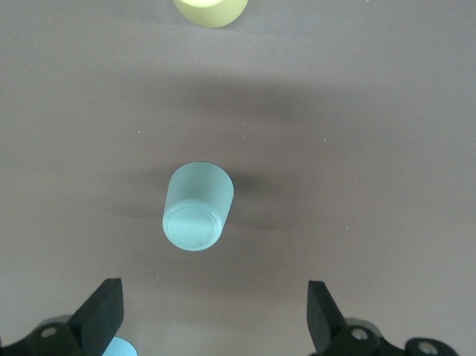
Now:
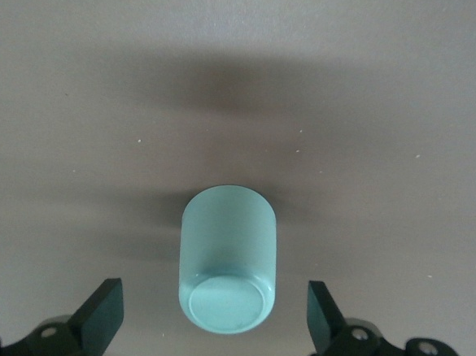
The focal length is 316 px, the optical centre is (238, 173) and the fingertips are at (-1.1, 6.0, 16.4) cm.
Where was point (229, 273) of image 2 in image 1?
[194, 207]
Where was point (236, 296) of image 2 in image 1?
[198, 223]
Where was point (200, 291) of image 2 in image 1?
[175, 219]
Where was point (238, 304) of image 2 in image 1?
[199, 229]
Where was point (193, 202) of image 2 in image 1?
[177, 171]
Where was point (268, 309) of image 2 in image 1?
[219, 234]
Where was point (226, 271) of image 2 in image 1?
[193, 206]
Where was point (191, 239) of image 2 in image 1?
[172, 191]
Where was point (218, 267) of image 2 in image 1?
[187, 203]
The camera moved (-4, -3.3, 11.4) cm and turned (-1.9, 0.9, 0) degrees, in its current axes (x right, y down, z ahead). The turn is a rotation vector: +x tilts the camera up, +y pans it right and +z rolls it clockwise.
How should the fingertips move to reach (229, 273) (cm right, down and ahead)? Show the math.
In image 1: (194, 207)
Lens distortion: small
Corrected for the turn = (194, 207) rotated by (1.9, -0.9, 0) degrees = (189, 196)
Disparity in y = 196 - 273 = -77 px
Pixels from centre = 196 - 173 = 23 px
Depth = (focal length * move down - pixels from centre * move ahead) / disparity = (316 * (-3.3) - 23 * 11.4) / (-77) = (-1042.8 - 262.2) / (-77) = -1305 / (-77) = 16.9 cm
Right of the camera = (x - centre x) * depth / focal length = (229 - 238) * 16.9 / 316 = -0.5 cm
Down from the camera = (y - centre y) * depth / focal length = (273 - 173) * 16.9 / 316 = 5.3 cm
From the fingertips = (right, down, depth) - fingertips = (-0.5, 5.3, 16.9) - (-1.1, 6.0, 16.4) = (0.6, -0.7, 0.5) cm
If I closed now, would that point be between the fingertips? maybe
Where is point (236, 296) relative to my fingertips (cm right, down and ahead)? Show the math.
In image 1: (198, 223)
Lens distortion: small
Corrected for the turn = (198, 223) rotated by (1.9, -0.9, 0) degrees = (193, 212)
Disparity in y = 212 - 296 = -84 px
Pixels from centre = 212 - 173 = 39 px
Depth = (focal length * move down - pixels from centre * move ahead) / disparity = (316 * (-3.3) - 39 * 11.4) / (-84) = (-1042.8 - 444.6) / (-84) = -1487.4 / (-84) = 17.7 cm
Right of the camera = (x - centre x) * depth / focal length = (236 - 238) * 17.7 / 316 = -0.1 cm
Down from the camera = (y - centre y) * depth / focal length = (296 - 173) * 17.7 / 316 = 6.9 cm
From the fingertips = (right, down, depth) - fingertips = (-0.1, 6.9, 17.7) - (-1.1, 6.0, 16.4) = (1.0, 0.9, 1.3) cm
If I closed now, would that point be between the fingertips? maybe
